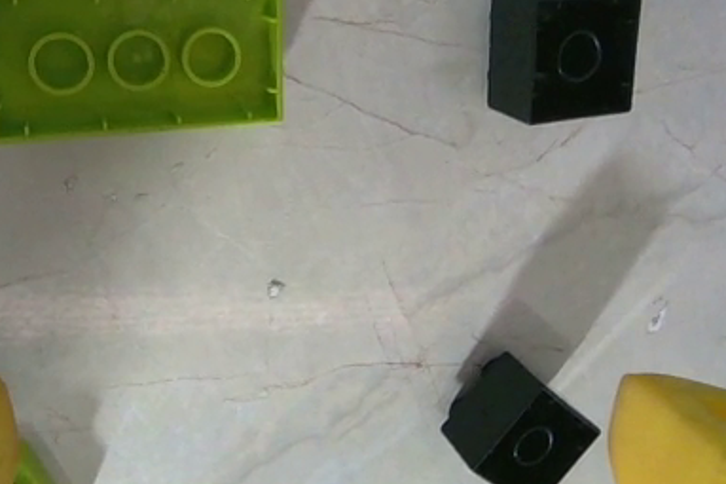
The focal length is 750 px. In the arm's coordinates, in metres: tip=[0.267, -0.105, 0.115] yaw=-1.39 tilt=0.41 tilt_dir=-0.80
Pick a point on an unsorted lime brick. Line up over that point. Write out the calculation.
Unsorted lime brick: at (129, 59)
Spot straight below the gripper: (172, 192)
Offset right in the image ≈ -0.009 m
Offset up in the image ≈ 0.034 m
Image right, in the arm's axes = (cos(yaw), sin(yaw)) = (cos(-1.39), sin(-1.39)) = (0.180, -0.984)
Image up, in the arm's axes = (-sin(yaw), cos(yaw)) = (0.984, 0.180)
Move = offset right · image right + offset up · image up = -0.009 · (0.180, -0.984) + 0.034 · (0.984, 0.180) = (0.032, 0.015) m
Goal = tip + move = (0.267, -0.105) + (0.032, 0.015) = (0.299, -0.090) m
Distance to move = √(0.032² + 0.015²) = 0.035 m
Lined up before moving (within 0.02 m)? 0.035 ≥ 0.02, so no
